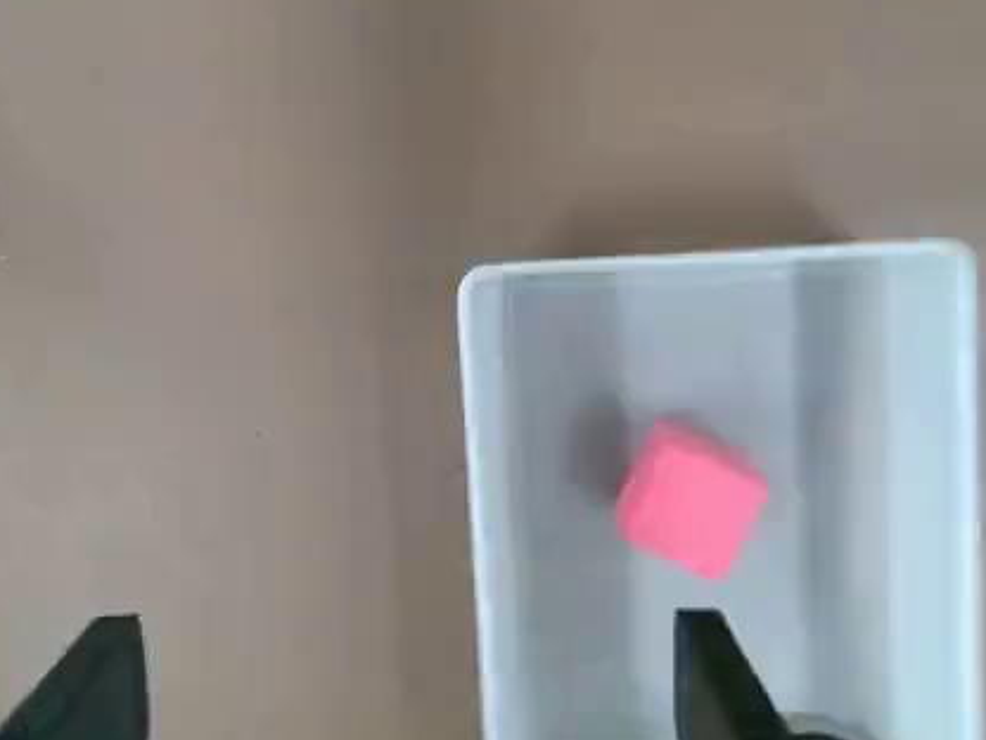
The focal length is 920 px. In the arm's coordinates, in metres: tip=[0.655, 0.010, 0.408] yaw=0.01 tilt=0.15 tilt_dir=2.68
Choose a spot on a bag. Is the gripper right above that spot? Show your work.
Bag: at (688, 496)
Where the gripper would land: (544, 357)
Offset right in the picture ~ 0.078 m
Offset up in the picture ~ -0.067 m
Picture right, in the arm's axes = (cos(yaw), sin(yaw)) = (cos(0.01), sin(0.01)) = (1.000, 0.010)
Picture up, in the arm's axes = (-sin(yaw), cos(yaw)) = (-0.010, 1.000)
Move = offset right * picture right + offset up * picture up = 0.078 * (1.000, 0.010) + (-0.067) * (-0.010, 1.000) = (0.079, -0.066) m
Goal = tip + move = (0.655, 0.010) + (0.079, -0.066) = (0.734, -0.056) m
Distance to move = sqrt(0.079**2 + (-0.066)**2) = 0.103 m
Lined up (within 0.02 m)? 0.103 >= 0.02, so no
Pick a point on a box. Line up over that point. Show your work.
Box: at (489, 437)
Where the gripper would land: (544, 357)
Offset right in the picture ~ -0.025 m
Offset up in the picture ~ -0.034 m
Picture right, in the arm's axes = (cos(yaw), sin(yaw)) = (cos(0.01), sin(0.01)) = (1.000, 0.010)
Picture up, in the arm's axes = (-sin(yaw), cos(yaw)) = (-0.010, 1.000)
Move = offset right * picture right + offset up * picture up = -0.025 * (1.000, 0.010) + (-0.034) * (-0.010, 1.000) = (-0.025, -0.034) m
Goal = tip + move = (0.655, 0.010) + (-0.025, -0.034) = (0.630, -0.024) m
Distance to move = sqrt((-0.025)**2 + (-0.034)**2) = 0.042 m
Lined up before the move (within 0.02 m)? 0.042 >= 0.02, so no
